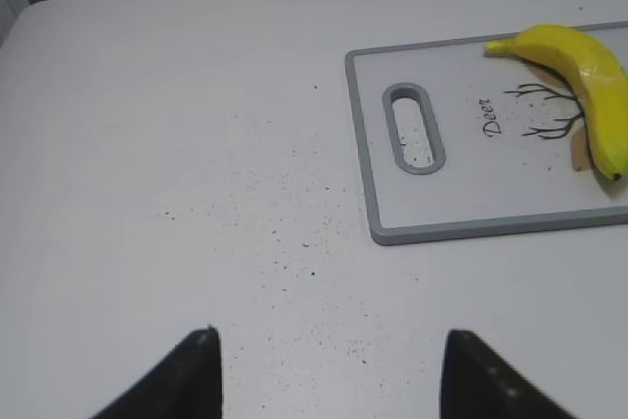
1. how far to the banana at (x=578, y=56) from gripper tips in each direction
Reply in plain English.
Relative to the jaws and in their own frame, the banana is 21 cm right, 4 cm up and 38 cm forward.
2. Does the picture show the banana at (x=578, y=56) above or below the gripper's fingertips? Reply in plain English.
The banana at (x=578, y=56) appears above the gripper's fingertips in the picture.
